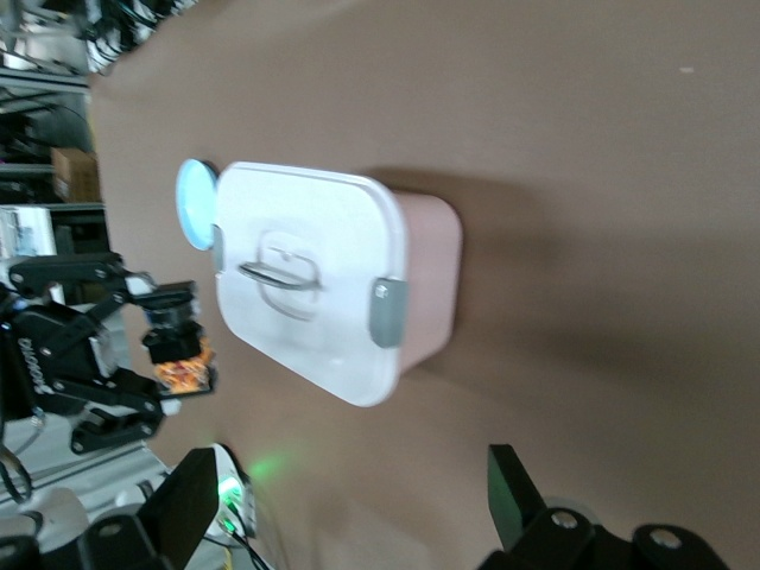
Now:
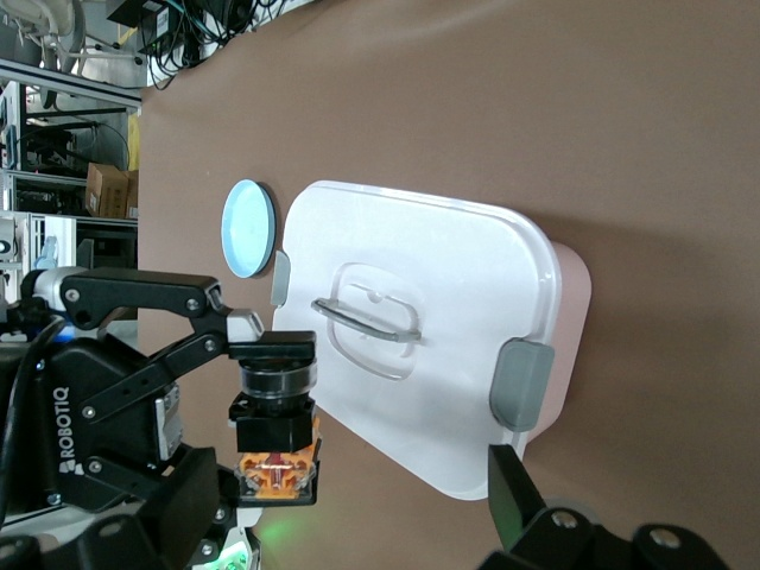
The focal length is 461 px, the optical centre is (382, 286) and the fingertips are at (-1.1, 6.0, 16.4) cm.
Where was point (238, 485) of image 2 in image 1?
[158, 386]
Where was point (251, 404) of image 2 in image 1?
[159, 335]
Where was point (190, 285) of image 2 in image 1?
[96, 261]
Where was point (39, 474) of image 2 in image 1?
[23, 396]
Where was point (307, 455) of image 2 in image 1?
[198, 361]
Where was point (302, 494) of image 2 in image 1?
[202, 387]
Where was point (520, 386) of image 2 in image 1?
[383, 314]
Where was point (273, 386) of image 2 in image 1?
[167, 319]
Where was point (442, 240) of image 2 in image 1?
[323, 206]
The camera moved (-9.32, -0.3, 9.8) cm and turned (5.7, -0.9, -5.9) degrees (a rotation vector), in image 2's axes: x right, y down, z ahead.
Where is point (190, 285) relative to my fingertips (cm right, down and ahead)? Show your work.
Same point in image 1: (96, 261)
Lens distortion: small
Corrected for the turn = (96, 261) rotated by (-5.7, 0.9, 5.9) degrees = (109, 278)
Shift in x = 109 − 190 = -81 px
Pixels from centre = 109 − 382 = -273 px
Depth = (focal length × move right − pixels from centre × move ahead) / shift = (461 × (-9.32) − (-273) × 9.8) / (-81) = (-4296.52 − (-2675.4)) / (-81) = -1621.12 / (-81) = 20.0 cm
Right of the camera = (x − centre x) × depth / focal length = (190 − 382) × 20.0 / 461 = -8.3 cm
Down from the camera = (y − centre y) × depth / focal length = (285 − 286) × 20.0 / 461 = 0.0 cm
From the fingertips = (right, down, depth) − fingertips = (-8.3, 0.0, 20.0) − (-1.1, 6.0, 16.4) = (-7.2, -6.0, 3.6) cm
Between the fingers? no
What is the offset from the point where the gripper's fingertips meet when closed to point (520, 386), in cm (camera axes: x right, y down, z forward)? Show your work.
Same point in image 1: (383, 314)
Lens distortion: small
Corrected for the turn = (383, 314) rotated by (-5.7, 0.9, 5.9) degrees = (385, 361)
Shift in x = 385 − 520 = -135 px
Pixels from centre = 385 − 382 = 3 px
Depth = (focal length × move right − pixels from centre × move ahead) / shift = (461 × (-9.32) − 3 × 9.8) / (-135) = (-4296.52 − 29.4) / (-135) = -4325.92 / (-135) = 32.0 cm
Right of the camera = (x − centre x) × depth / focal length = (520 − 382) × 32.0 / 461 = 9.6 cm
Down from the camera = (y − centre y) × depth / focal length = (386 − 286) × 32.0 / 461 = 6.9 cm
From the fingertips = (right, down, depth) − fingertips = (9.6, 6.9, 32.0) − (-1.1, 6.0, 16.4) = (10.7, 0.9, 15.6) cm
Between the fingers? no
